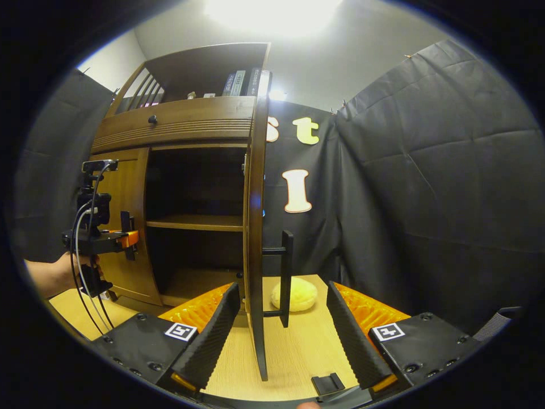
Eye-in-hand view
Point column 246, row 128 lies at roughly 407 millimeters from the camera.
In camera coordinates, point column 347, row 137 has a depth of 1136 millimeters.
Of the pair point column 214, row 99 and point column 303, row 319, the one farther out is point column 303, row 319.
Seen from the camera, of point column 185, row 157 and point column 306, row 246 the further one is point column 306, row 246.
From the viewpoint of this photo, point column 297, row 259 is 1248 millimeters away.
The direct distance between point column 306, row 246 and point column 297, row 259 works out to 131 millimeters.
